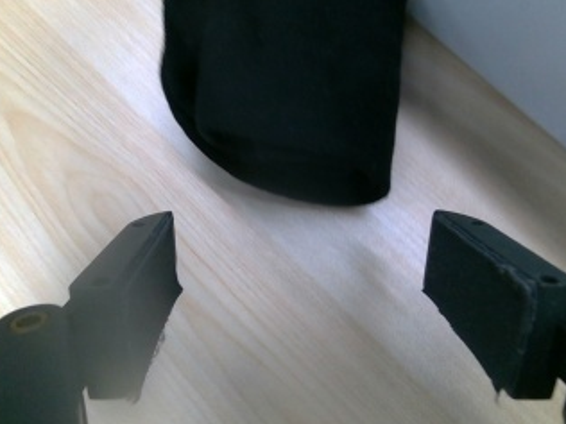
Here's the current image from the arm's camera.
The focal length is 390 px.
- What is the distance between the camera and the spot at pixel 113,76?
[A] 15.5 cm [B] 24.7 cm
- [A] 15.5 cm
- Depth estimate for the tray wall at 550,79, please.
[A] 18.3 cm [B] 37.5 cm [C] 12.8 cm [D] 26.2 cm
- [C] 12.8 cm
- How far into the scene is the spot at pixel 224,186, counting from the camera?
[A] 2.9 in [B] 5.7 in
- [B] 5.7 in
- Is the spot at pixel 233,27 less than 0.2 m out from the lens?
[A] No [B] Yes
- [B] Yes
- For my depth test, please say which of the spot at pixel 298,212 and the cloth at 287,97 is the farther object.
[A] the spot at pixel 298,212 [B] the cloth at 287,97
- [A] the spot at pixel 298,212
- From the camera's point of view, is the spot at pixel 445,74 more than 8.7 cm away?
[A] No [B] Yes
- [B] Yes
